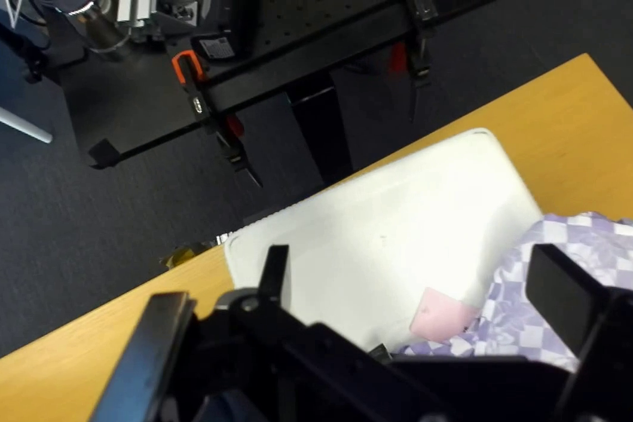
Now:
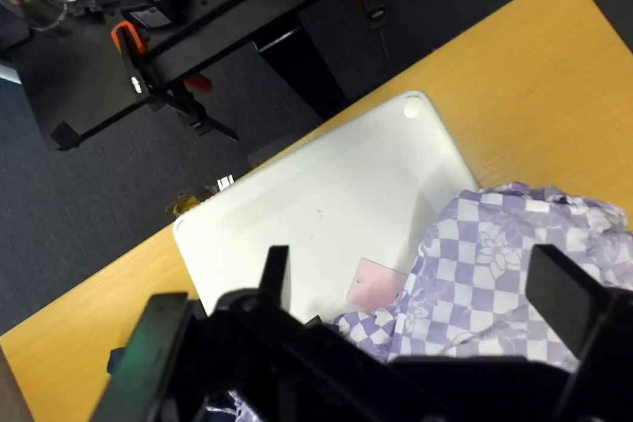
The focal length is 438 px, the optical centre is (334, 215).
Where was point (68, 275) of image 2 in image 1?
[24, 333]
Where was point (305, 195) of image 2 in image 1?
[368, 220]
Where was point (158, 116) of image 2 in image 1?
[154, 173]
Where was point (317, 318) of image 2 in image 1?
[381, 347]
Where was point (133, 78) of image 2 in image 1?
[195, 98]
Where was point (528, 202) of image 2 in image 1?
[616, 226]
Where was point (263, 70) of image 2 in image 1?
[266, 140]
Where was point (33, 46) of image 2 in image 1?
[85, 67]
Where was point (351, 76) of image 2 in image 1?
[351, 152]
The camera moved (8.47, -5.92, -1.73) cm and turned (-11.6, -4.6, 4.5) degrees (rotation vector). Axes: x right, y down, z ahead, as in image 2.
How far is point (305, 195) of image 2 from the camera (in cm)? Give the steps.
Match in image 1: (368, 220)
Lens distortion: small
Corrected for the turn = (368, 220) rotated by (11.6, 4.6, -4.5) degrees = (402, 126)
Parallax in x = 402 - 305 = 97 px
Pixels from centre = 402 - 334 = 68 px
Depth = (focal length * move right - pixels from centre * move ahead) / parallax = (438 * 8.47 - 68 * (-1.73)) / 97 = (3709.86 - (-117.64)) / 97 = 3827.5 / 97 = 39.5 cm
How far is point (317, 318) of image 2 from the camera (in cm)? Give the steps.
Match in image 1: (381, 347)
Lens distortion: small
Corrected for the turn = (381, 347) rotated by (11.6, 4.6, -4.5) degrees = (421, 250)
Parallax in x = 421 - 317 = 104 px
Pixels from centre = 421 - 334 = 87 px
Depth = (focal length * move right - pixels from centre * move ahead) / parallax = (438 * 8.47 - 87 * (-1.73)) / 104 = (3709.86 - (-150.51)) / 104 = 3860.37 / 104 = 37.1 cm
